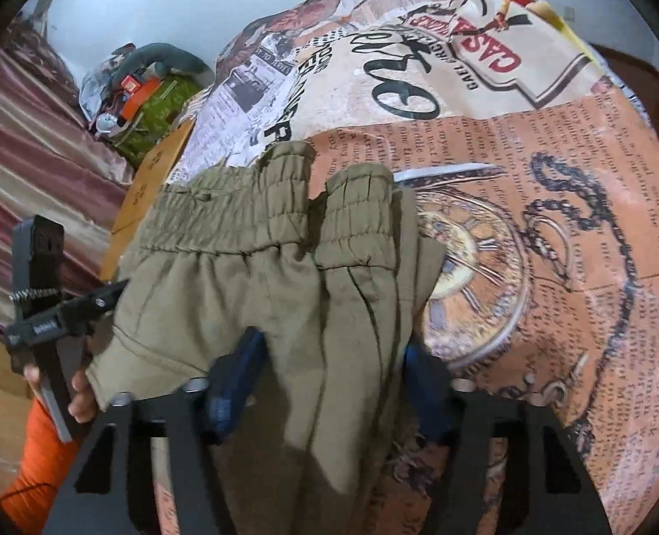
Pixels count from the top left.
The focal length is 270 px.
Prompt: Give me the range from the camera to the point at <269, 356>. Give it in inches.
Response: 4.3 in.

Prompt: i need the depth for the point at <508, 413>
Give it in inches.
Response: 2.3 in.

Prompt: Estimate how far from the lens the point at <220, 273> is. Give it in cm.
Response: 14.0 cm.

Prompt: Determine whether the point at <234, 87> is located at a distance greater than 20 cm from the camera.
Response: Yes.

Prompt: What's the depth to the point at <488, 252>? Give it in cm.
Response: 13.0 cm.

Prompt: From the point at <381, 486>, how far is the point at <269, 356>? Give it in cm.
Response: 7.7 cm.

